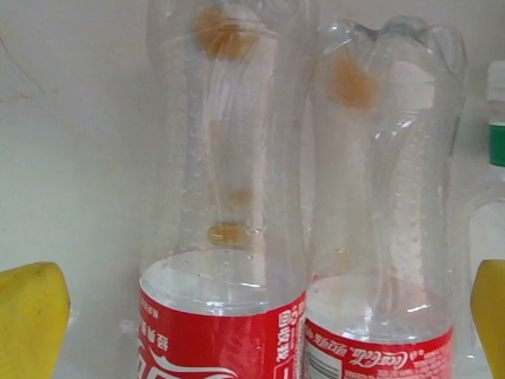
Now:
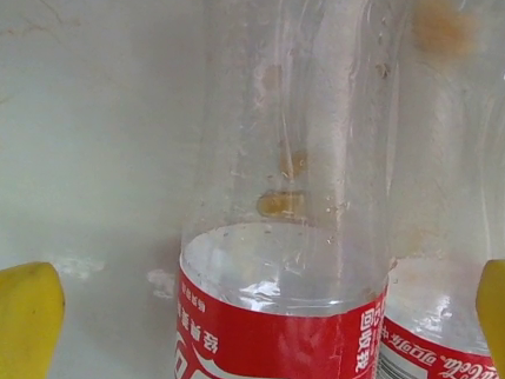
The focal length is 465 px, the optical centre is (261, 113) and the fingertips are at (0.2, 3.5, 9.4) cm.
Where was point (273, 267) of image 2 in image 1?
[208, 279]
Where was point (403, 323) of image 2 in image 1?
[322, 324]
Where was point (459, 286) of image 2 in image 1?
[365, 291]
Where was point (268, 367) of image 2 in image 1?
[207, 358]
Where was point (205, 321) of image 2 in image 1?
[158, 326]
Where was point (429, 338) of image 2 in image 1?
[341, 334]
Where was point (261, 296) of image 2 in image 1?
[201, 301]
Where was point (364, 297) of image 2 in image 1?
[281, 300]
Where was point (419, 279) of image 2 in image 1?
[333, 287]
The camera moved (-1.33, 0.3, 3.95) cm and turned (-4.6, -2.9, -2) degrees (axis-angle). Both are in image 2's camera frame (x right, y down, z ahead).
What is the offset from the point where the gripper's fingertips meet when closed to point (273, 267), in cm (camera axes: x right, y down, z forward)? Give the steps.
Same point in image 1: (208, 279)
Lens distortion: small
With the camera's turn undone = (208, 279) rotated by (4.6, 2.9, 2) degrees = (228, 236)
Disparity in x = 228 - 273 = -45 px
Pixels from centre = 228 - 261 = -33 px
Depth = (focal length × move right - pixels from centre × move ahead) / disparity = (465 × (-1.33) - (-33) × 3.95) / (-45) = (-618.45 - (-130.35)) / (-45) = -488.1 / (-45) = 10.8 cm
Right of the camera = (x - centre x) × depth / focal length = (273 - 261) × 10.8 / 465 = 0.3 cm
Down from the camera = (y - centre y) × depth / focal length = (267 - 113) × 10.8 / 465 = 3.6 cm
From the fingertips = (right, down, depth) - fingertips = (0.3, 3.6, 10.8) - (0.2, 3.5, 9.4) = (0.1, 0.1, 1.4) cm
Between the fingers? maybe
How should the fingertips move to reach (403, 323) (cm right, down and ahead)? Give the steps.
Same point in image 1: (322, 324)
Lens distortion: small
With the camera's turn undone = (322, 324) rotated by (4.6, 2.9, 2) degrees = (337, 284)
Disparity in x = 337 - 403 = -66 px
Pixels from centre = 337 - 261 = 76 px
Depth = (focal length × move right - pixels from centre × move ahead) / disparity = (465 × (-1.33) - 76 × 3.95) / (-66) = (-618.45 - 300.2) / (-66) = -918.65 / (-66) = 13.9 cm
Right of the camera = (x - centre x) × depth / focal length = (403 - 261) × 13.9 / 465 = 4.2 cm
Down from the camera = (y - centre y) × depth / focal length = (323 - 113) × 13.9 / 465 = 6.3 cm
From the fingertips = (right, down, depth) - fingertips = (4.2, 6.3, 13.9) - (0.2, 3.5, 9.4) = (4.0, 2.8, 4.5) cm
Between the fingers? no
